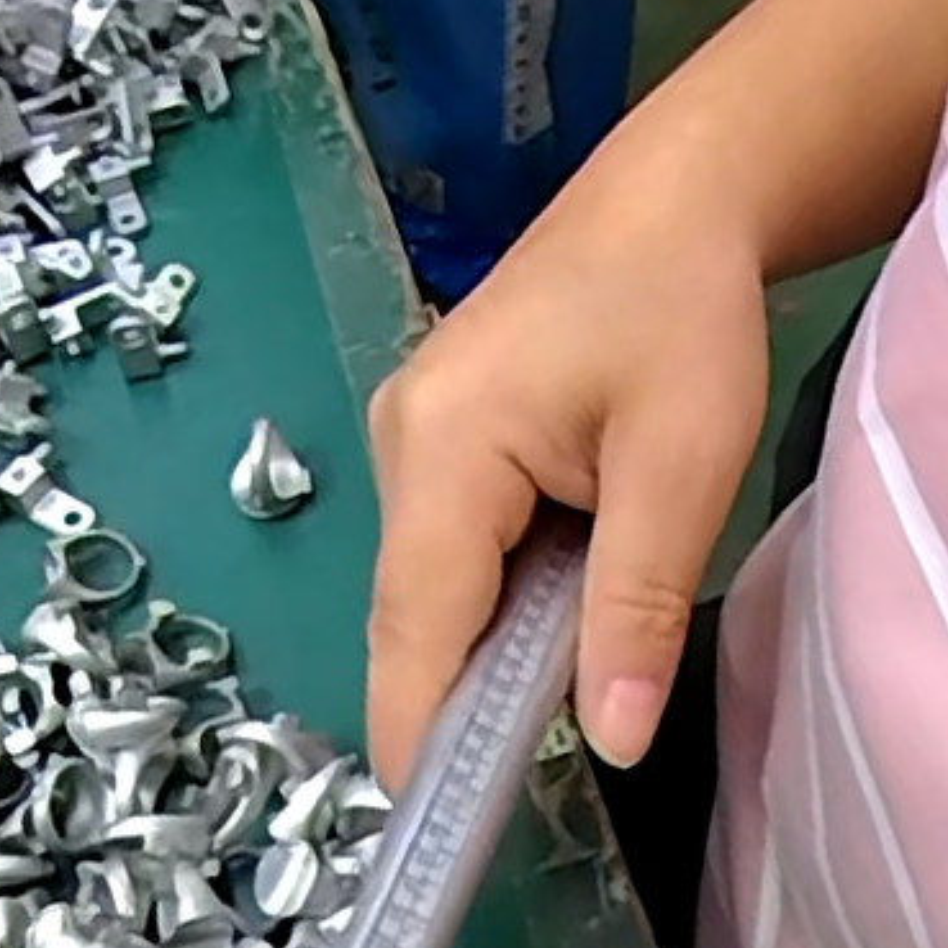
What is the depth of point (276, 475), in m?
0.34
